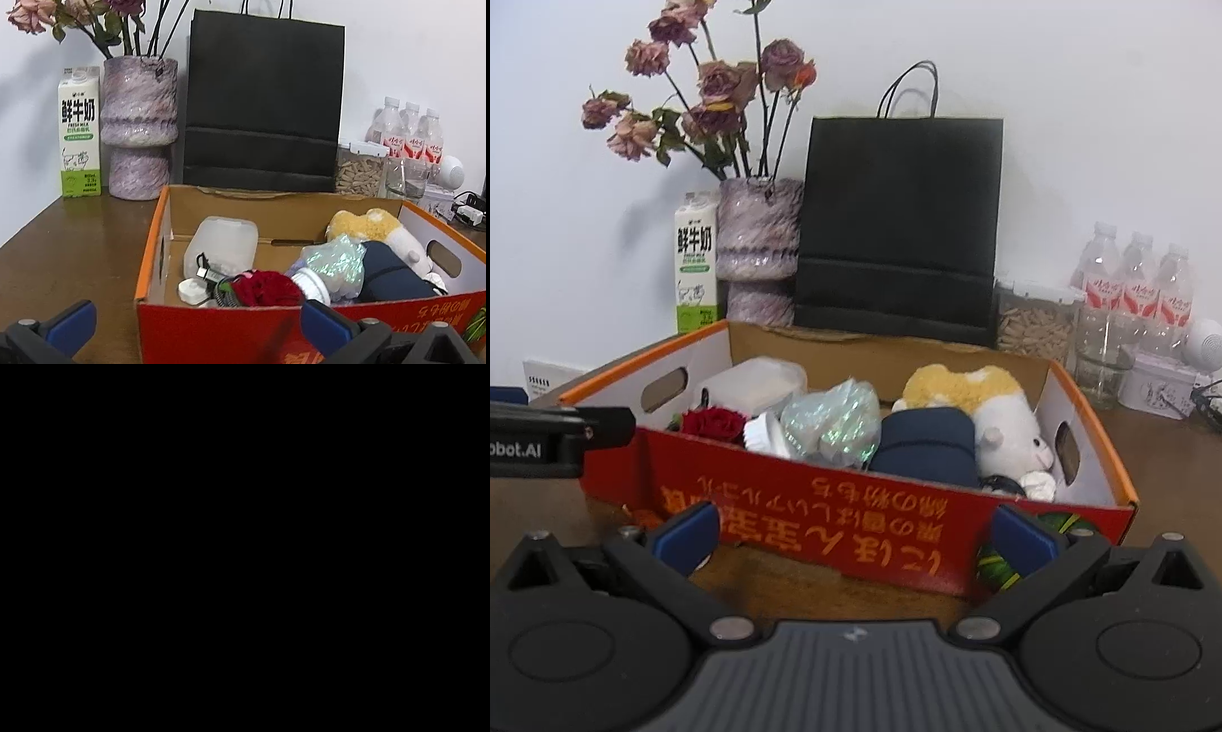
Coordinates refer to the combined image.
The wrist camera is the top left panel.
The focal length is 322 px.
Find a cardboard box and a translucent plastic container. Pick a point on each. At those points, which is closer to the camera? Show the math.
Cardboard box: pixel (288, 340), depth ≈ 17.6 cm
Translucent plastic container: pixel (223, 245), depth ≈ 31.0 cm
Compare the depths: 17.6 < 31.0
Answer: cardboard box
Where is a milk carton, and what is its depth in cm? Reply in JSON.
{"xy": [79, 133], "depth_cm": 52.0}
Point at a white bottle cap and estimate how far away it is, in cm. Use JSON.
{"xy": [310, 285], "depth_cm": 23.5}
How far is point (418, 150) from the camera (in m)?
0.558
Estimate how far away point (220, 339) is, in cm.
17.4
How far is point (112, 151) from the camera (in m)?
0.541
